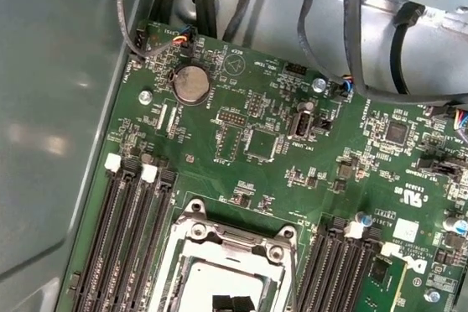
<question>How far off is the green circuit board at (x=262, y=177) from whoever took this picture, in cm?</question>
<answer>The depth is 19.3 cm.</answer>
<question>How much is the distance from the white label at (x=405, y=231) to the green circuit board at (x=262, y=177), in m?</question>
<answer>Roughly 0.091 m.</answer>
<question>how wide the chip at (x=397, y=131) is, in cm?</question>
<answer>Just about 1.2 cm.</answer>
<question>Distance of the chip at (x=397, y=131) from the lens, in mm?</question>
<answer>It's roughly 192 mm from the lens.</answer>
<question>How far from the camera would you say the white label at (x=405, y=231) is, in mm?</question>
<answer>The white label at (x=405, y=231) sits about 194 mm away.</answer>
